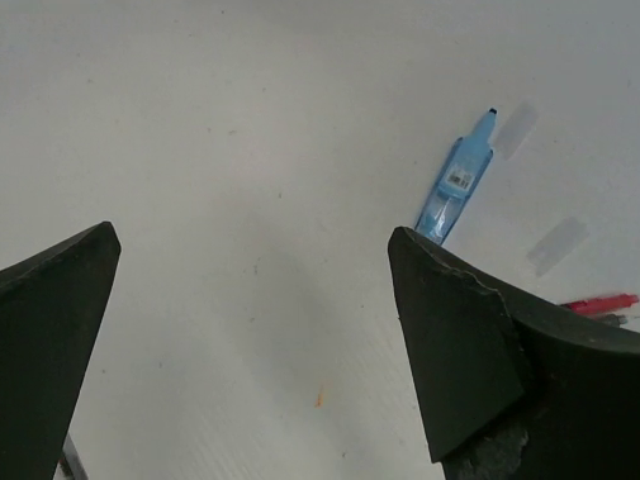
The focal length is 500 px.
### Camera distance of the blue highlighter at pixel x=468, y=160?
The blue highlighter at pixel x=468, y=160 sits about 0.337 meters away.

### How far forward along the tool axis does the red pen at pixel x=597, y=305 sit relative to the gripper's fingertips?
Close to 0.048 meters.

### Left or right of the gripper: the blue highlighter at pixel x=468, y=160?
Right!

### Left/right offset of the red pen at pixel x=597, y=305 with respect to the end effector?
Approximately 0.200 meters to the right.

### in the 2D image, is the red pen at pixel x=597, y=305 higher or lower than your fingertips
In the 2D image, the red pen at pixel x=597, y=305 appears lower than the fingertips.

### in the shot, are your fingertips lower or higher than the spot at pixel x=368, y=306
In the shot, the fingertips appear higher than the spot at pixel x=368, y=306.

